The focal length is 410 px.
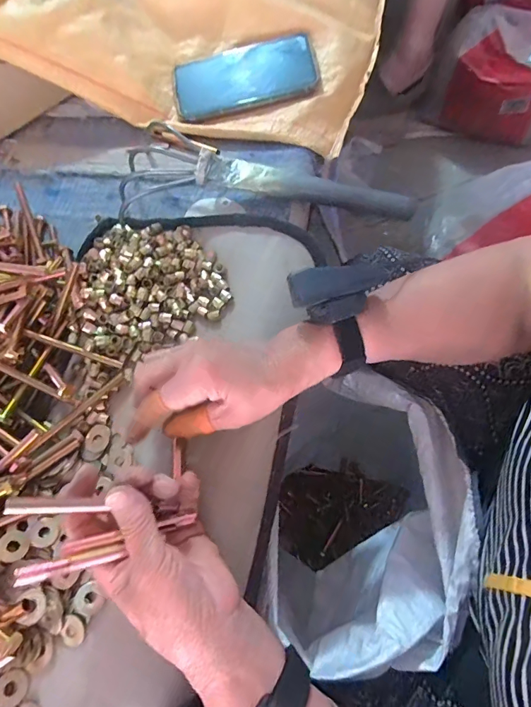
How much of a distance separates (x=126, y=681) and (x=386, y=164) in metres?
1.12

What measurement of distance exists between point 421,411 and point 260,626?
9.22 inches

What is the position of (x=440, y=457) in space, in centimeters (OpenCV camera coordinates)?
(16.4, 9.8, 38.1)

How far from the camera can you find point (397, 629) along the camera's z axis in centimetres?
33.4

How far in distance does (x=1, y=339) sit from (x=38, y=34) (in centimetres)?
33.7

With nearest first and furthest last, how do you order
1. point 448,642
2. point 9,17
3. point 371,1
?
point 448,642 → point 9,17 → point 371,1

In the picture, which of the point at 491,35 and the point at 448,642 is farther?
the point at 491,35

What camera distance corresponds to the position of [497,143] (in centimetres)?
102.0

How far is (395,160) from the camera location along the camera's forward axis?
3.423 feet

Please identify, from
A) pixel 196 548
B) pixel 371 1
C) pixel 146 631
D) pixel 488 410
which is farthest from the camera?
pixel 371 1

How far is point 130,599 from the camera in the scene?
0.25 m

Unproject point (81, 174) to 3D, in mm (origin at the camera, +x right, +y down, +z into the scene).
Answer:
(-210, -204, 464)

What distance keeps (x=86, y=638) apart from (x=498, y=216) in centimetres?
79.2

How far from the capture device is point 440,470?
37.8 centimetres

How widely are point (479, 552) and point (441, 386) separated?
146 millimetres

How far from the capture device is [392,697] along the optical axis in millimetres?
323

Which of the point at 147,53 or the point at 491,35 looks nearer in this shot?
the point at 147,53

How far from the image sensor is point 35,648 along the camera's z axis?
0.29 metres

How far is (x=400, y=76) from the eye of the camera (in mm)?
950

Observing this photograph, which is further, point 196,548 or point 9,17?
point 9,17

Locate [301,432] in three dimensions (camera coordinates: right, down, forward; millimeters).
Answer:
(65, 145, 742)

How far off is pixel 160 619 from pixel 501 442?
1.059ft

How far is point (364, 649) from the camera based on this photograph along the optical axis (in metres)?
0.33
